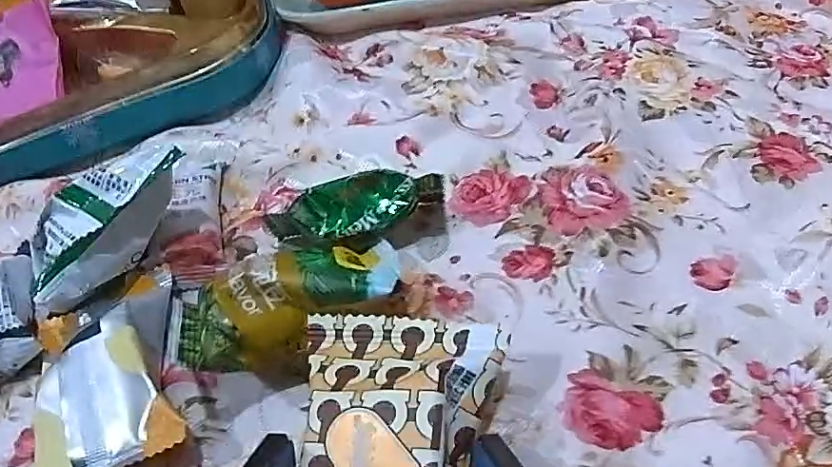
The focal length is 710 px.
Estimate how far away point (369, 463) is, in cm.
13.7
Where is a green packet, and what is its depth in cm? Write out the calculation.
Pixel: (356, 207)
Edges: (269, 230), (443, 186)
Apparent size = sqrt((443 - 269)**2 + (230 - 186)**2) = 179 px
True size ~ 5.8 cm
Distance = focal length * true size / apparent size = 710 * 5.8 / 179 = 23.0 cm
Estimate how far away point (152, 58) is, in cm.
30.1
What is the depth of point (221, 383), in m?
0.203
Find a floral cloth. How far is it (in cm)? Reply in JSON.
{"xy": [795, 254], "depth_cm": 19.0}
